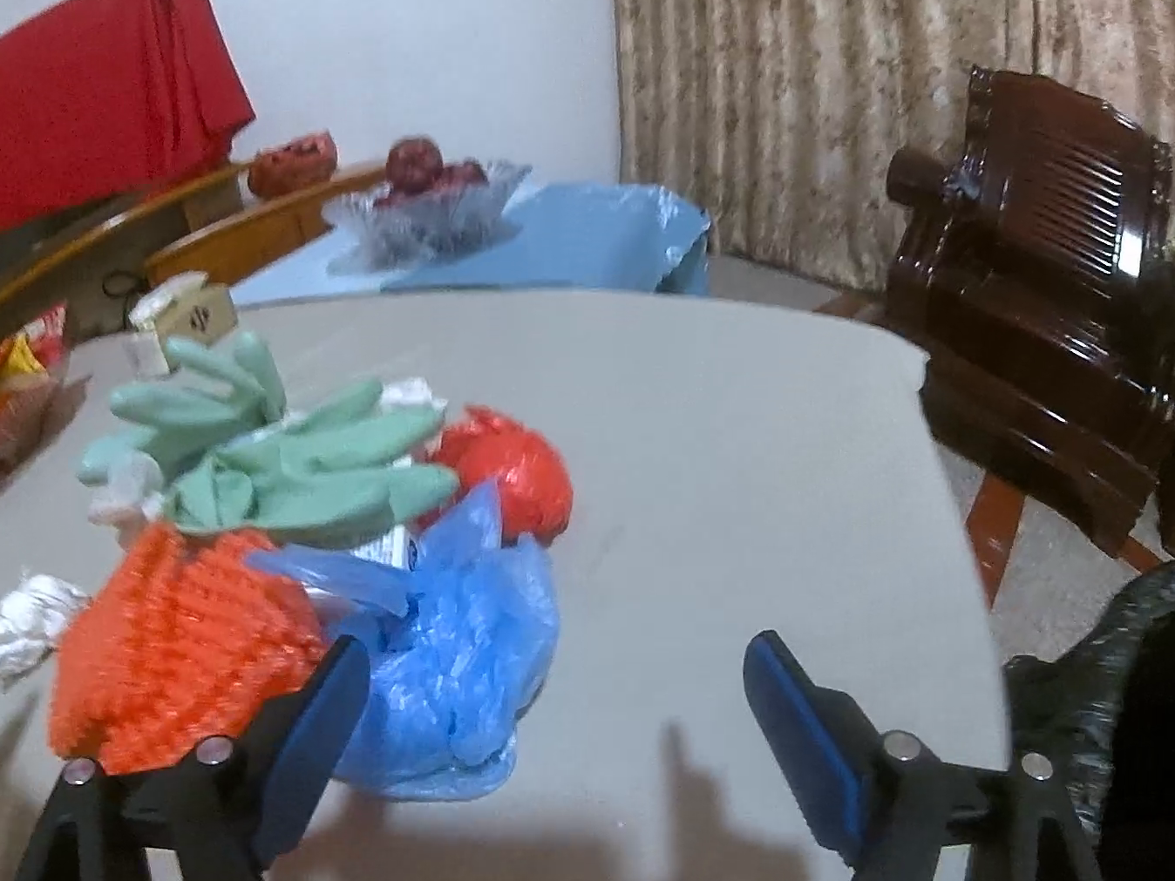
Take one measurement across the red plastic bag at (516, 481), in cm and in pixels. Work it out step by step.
Actual size: about 6.8 cm
Opposite edges: (440, 434), (570, 515)
Size in pixels = sqrt((570 - 440)^2 + (515 - 434)^2) = 153 px
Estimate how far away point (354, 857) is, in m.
0.133
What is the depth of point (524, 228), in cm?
65.0
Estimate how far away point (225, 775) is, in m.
0.063
